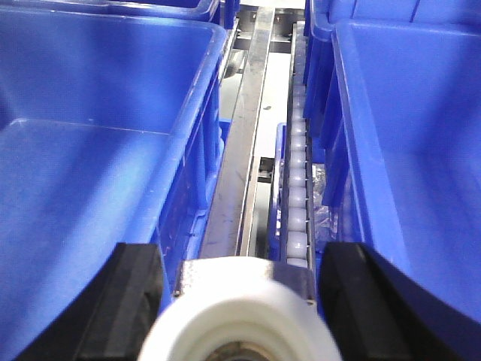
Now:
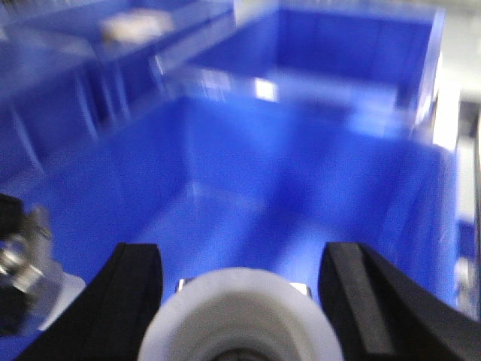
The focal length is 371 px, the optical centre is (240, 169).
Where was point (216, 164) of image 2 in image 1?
[38, 90]
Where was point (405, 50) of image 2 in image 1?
out of view
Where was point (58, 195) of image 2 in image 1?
out of view
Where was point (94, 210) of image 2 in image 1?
out of view
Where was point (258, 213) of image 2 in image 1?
[91, 131]
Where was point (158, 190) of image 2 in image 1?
out of view
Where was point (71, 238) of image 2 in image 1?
out of view
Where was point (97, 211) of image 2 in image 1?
out of view
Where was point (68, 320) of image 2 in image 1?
on the gripper
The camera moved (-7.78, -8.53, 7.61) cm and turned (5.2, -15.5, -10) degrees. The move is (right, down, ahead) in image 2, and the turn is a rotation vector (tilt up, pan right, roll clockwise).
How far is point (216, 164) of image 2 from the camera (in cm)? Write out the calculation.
Same point in image 1: (38, 90)
Lens distortion: small
Without the rotation = (38, 90) rotated by (-5.2, 15.5, 10) degrees = (167, 109)
Shift in y = 109 − 164 = -55 px
Pixels from centre = 109 − 169 = -60 px
Depth = (focal length × move down − pixels from centre × move ahead) ÷ shift = (371 × (-8.53) − (-60) × 7.61) ÷ (-55) = (-3164.63 − (-456.6)) ÷ (-55) = -2708.03 ÷ (-55) = 49.2 cm
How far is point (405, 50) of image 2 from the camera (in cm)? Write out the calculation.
Same point in image 1: out of view, so can't triangulate
Depth by eye ≈ 74.6 cm
